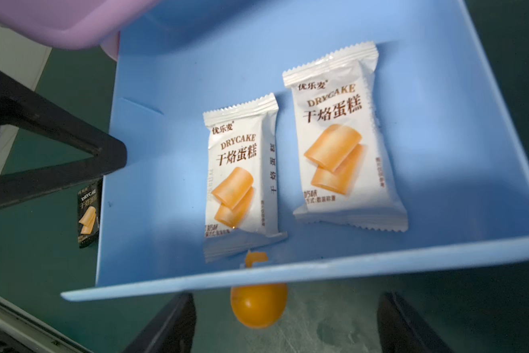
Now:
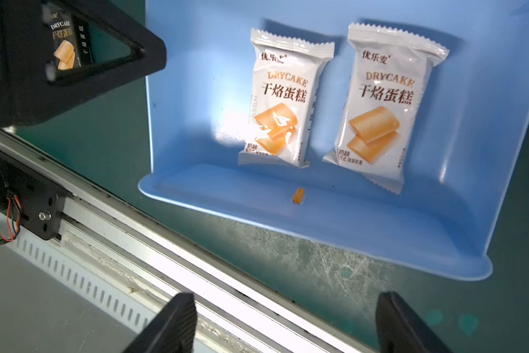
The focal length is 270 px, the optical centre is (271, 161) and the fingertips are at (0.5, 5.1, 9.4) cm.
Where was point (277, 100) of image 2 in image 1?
[232, 166]
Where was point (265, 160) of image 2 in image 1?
[232, 244]
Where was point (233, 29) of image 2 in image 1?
[194, 129]
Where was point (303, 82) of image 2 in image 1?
[252, 138]
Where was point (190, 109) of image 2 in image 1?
[155, 212]
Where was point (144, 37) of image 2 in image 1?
[102, 139]
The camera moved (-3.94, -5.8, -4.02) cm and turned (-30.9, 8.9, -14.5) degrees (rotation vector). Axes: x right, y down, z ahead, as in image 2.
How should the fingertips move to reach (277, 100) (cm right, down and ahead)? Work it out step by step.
Same point in image 1: (232, 166)
Lens distortion: small
Corrected for the turn = (232, 166) rotated by (30.9, -8.9, 14.5) degrees = (198, -15)
Parallax in y = -15 - 100 = -115 px
Pixels from centre = -15 - 161 = -176 px
Depth = (focal length · move down - pixels from centre · move ahead) / parallax = (270 · (-5.8) - (-176) · (-4.02)) / (-115) = (-1566 - 707.52) / (-115) = -2273.52 / (-115) = 19.8 cm
Right of the camera ≈ 0.4 cm
Down from the camera ≈ -4.1 cm
Offset = (right, down, depth) - fingertips = (0.4, -4.1, 19.8) - (0.5, 5.1, 9.4) = (-0.1, -9.2, 10.4) cm
Between the fingers? no
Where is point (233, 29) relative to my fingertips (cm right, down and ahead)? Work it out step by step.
Same point in image 1: (194, 129)
Lens distortion: small
Corrected for the turn = (194, 129) rotated by (30.9, -8.9, 14.5) degrees = (153, -90)
Parallax in y = -90 - 29 = -119 px
Pixels from centre = -90 - 161 = -251 px
Depth = (focal length · move down - pixels from centre · move ahead) / parallax = (270 · (-5.8) - (-251) · (-4.02)) / (-119) = (-1566 - 1009.02) / (-119) = -2575.02 / (-119) = 21.6 cm
Right of the camera ≈ -3.1 cm
Down from the camera ≈ -9.8 cm
Offset = (right, down, depth) - fingertips = (-3.1, -9.8, 21.6) - (0.5, 5.1, 9.4) = (-3.6, -14.9, 12.2) cm
Between the fingers? no
